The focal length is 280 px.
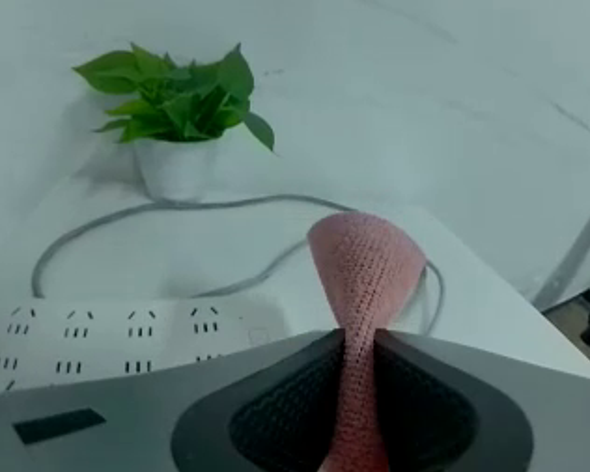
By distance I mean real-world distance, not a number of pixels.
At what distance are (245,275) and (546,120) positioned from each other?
2.511 feet

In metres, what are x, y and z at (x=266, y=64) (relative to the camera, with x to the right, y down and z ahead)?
(-0.049, -0.227, 0.344)

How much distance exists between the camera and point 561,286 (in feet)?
3.934

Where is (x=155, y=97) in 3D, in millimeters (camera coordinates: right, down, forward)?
(-155, -139, 278)

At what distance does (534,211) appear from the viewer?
680mm

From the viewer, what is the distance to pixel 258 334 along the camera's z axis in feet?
0.662

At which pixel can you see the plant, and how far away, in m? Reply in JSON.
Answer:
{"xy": [180, 103], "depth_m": 0.253}

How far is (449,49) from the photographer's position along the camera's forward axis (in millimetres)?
359

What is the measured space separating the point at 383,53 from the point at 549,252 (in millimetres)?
1134

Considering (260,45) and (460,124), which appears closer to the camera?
(260,45)

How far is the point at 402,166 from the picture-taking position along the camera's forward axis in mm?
480

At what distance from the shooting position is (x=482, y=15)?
1.065 ft

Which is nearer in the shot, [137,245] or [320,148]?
[137,245]

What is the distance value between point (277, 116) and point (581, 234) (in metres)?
1.481

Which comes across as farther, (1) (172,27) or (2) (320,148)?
(2) (320,148)

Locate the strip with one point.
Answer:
(112, 338)

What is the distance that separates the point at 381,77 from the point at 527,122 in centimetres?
42.2

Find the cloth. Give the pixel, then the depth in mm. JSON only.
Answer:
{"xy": [363, 262], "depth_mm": 111}

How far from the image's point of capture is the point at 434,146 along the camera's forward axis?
0.467m

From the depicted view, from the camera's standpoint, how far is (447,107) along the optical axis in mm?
424
